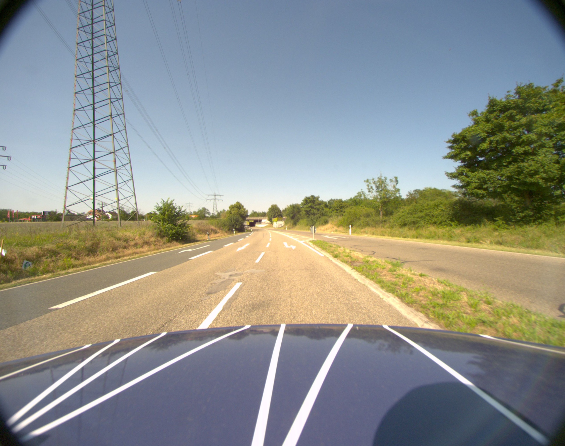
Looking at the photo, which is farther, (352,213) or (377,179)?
(352,213)

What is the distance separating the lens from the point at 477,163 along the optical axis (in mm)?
13623

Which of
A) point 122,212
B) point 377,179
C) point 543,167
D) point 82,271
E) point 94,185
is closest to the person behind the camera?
point 82,271

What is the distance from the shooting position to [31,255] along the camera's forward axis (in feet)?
29.9

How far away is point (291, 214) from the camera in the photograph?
64377 mm

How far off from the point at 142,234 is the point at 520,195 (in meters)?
27.2

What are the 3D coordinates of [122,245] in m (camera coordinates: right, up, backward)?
(-11.66, -1.48, -14.37)

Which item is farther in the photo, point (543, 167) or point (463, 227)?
point (463, 227)

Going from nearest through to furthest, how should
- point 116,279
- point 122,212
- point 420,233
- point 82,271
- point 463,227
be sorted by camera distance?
point 116,279
point 82,271
point 463,227
point 420,233
point 122,212

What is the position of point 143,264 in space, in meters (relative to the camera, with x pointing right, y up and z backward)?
(-6.95, -1.94, -9.84)

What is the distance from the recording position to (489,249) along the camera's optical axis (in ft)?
35.8

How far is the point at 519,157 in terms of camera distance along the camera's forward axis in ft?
40.9

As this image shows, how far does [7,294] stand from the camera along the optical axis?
5777 millimetres

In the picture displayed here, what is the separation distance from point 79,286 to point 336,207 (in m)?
66.7

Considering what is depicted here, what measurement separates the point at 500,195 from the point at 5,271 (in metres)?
24.2

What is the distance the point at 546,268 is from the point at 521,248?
5.28 metres

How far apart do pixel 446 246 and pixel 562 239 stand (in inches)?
169

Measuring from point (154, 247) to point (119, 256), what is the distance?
3508mm

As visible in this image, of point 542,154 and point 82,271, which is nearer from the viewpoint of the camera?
point 82,271

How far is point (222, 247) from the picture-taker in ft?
53.6

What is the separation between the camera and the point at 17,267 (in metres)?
8.38

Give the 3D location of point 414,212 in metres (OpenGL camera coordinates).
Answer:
(12.97, 1.25, -19.72)

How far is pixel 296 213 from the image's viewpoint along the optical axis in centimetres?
6621
